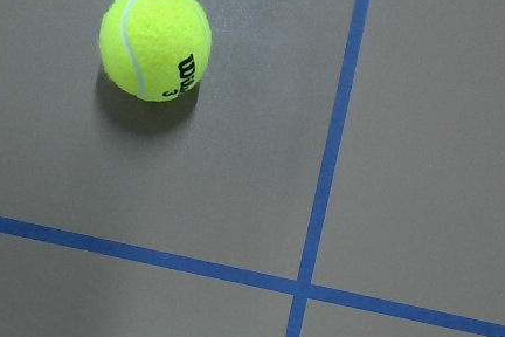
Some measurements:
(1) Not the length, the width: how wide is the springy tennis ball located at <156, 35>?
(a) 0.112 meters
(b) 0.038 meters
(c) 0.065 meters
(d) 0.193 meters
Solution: (c)
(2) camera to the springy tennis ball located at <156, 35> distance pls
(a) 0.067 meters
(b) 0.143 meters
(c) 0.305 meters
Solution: (c)
